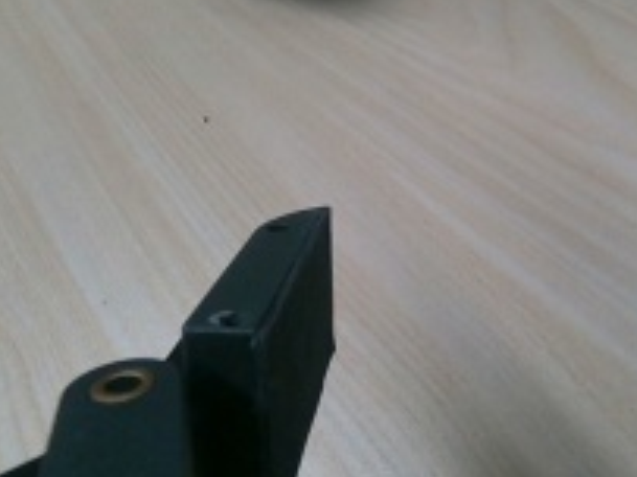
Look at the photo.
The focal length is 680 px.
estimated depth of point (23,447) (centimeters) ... 17
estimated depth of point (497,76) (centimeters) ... 18
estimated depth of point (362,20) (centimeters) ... 21
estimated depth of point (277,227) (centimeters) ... 10
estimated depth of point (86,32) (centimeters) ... 26
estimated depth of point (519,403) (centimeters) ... 14
